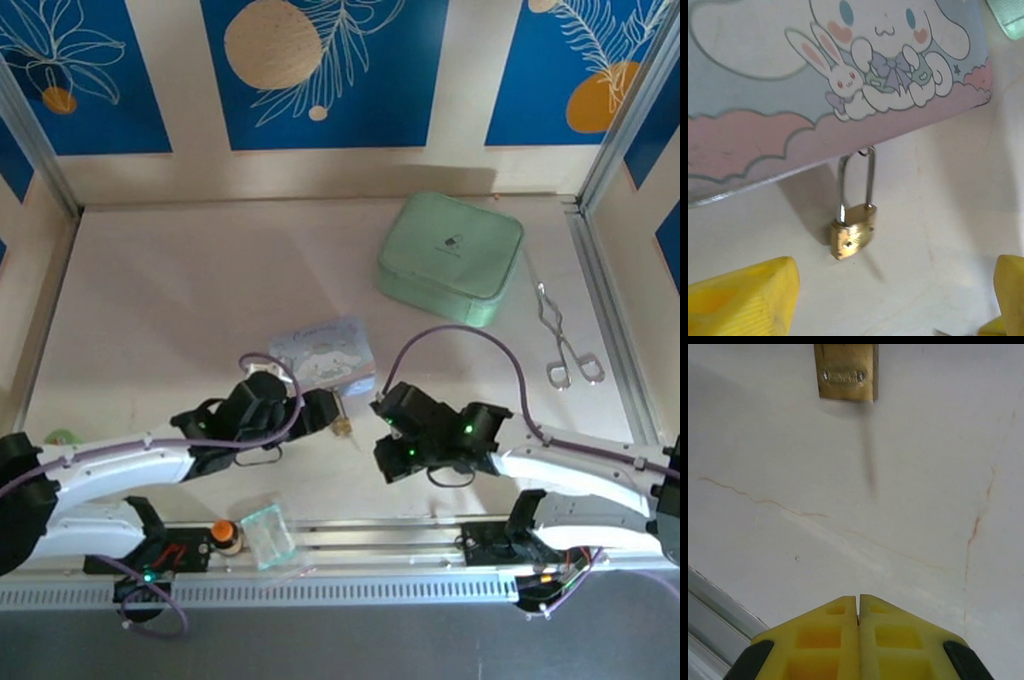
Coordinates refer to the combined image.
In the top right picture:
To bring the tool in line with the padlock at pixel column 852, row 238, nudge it left.
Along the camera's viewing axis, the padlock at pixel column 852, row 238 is sixteen centimetres out.
